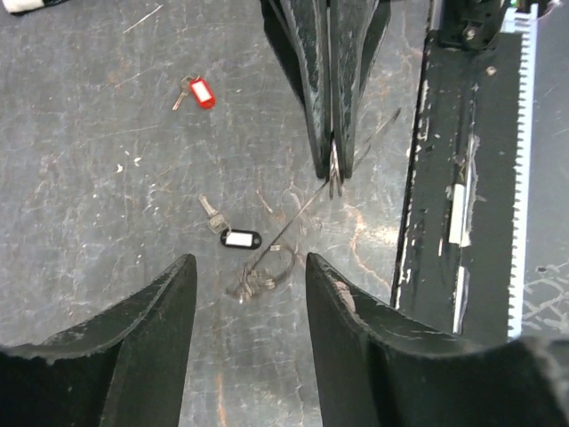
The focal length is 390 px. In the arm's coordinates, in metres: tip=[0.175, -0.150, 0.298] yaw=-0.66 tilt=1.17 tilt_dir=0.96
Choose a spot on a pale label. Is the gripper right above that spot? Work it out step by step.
Pale label: at (240, 238)
Going straight down, the gripper lands at: (285, 304)
Gap right in the picture ~ -0.049 m
Gap up in the picture ~ 0.075 m
Picture right, in the arm's axes = (cos(yaw), sin(yaw)) = (cos(-0.66), sin(-0.66)) = (0.790, -0.613)
Picture up, in the arm's axes = (-sin(yaw), cos(yaw)) = (0.613, 0.790)
Move = gap right * picture right + gap up * picture up = -0.049 * (0.790, -0.613) + 0.075 * (0.613, 0.790) = (0.007, 0.089) m
New position = tip + move = (0.175, -0.150) + (0.007, 0.089) = (0.182, -0.061) m
Length of the move = sqrt(0.007**2 + 0.089**2) = 0.089 m
Lined up (within 0.02 m)? 0.089 >= 0.02, so no
